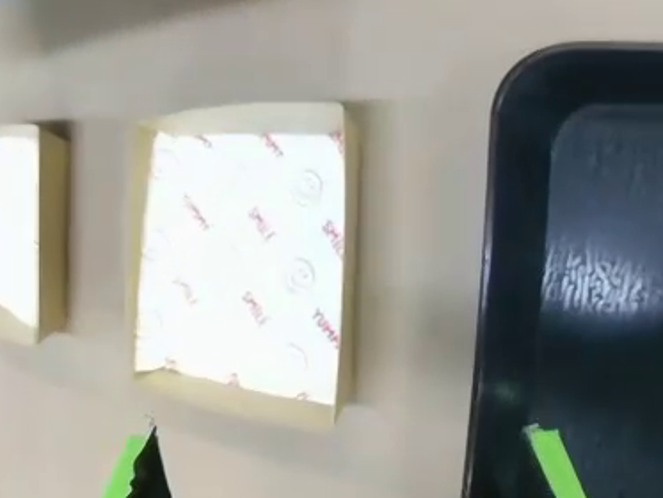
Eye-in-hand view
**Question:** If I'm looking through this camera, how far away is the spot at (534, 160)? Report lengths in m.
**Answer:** The spot at (534, 160) sits about 0.244 metres away.

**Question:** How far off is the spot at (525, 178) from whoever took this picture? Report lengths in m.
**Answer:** I'd say 0.242 metres.

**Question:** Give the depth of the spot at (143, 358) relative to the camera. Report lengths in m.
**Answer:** That's 0.359 metres.

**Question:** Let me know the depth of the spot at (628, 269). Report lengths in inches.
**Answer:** 9.2 inches from the camera.

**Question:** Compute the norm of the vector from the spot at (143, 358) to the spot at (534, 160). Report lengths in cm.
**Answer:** 24.2 centimetres or so.

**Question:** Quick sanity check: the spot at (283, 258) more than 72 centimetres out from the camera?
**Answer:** no

